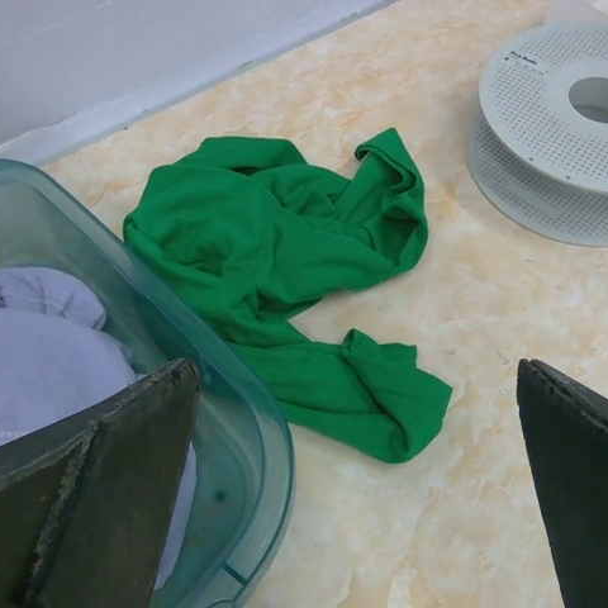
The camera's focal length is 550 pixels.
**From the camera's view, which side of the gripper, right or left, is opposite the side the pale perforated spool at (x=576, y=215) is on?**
Left

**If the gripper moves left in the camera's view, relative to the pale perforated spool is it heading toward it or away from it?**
Away from it

